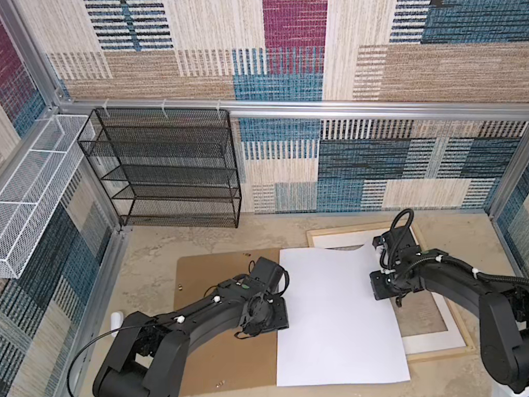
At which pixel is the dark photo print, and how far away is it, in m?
(337, 333), 0.957 m
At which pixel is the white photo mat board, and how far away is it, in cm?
(416, 344), 97.1 cm
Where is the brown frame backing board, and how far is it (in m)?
(200, 270), 1.131 m
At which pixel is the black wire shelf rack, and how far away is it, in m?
(160, 167), 1.126 m
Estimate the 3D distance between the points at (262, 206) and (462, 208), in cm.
64.7
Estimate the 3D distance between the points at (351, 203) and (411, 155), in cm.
23.5
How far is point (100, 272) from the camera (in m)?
1.17
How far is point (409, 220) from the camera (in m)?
0.83
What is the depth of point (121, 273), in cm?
110.6
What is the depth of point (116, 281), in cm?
109.1
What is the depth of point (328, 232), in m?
1.18
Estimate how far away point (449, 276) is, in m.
0.66
